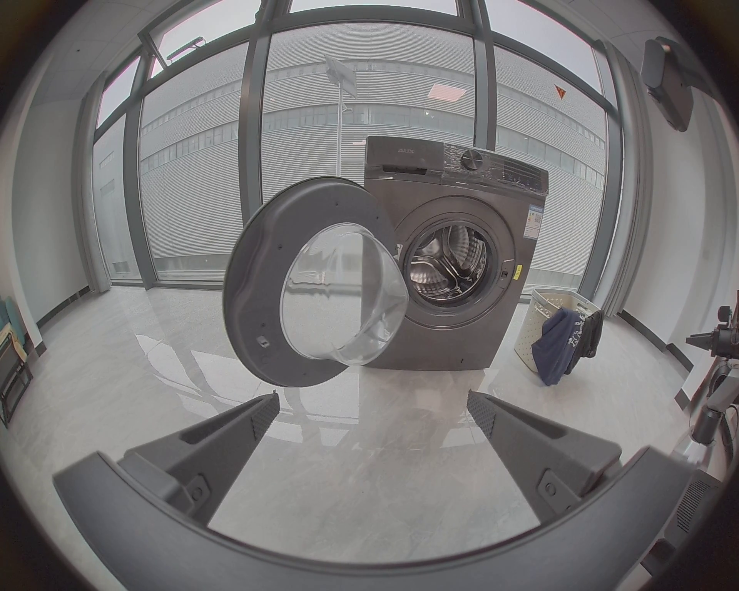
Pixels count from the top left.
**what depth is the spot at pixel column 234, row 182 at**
112.5 centimetres

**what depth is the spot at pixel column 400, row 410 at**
65.2 centimetres

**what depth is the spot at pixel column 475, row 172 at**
46.4 centimetres

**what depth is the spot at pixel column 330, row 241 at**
34.5 centimetres

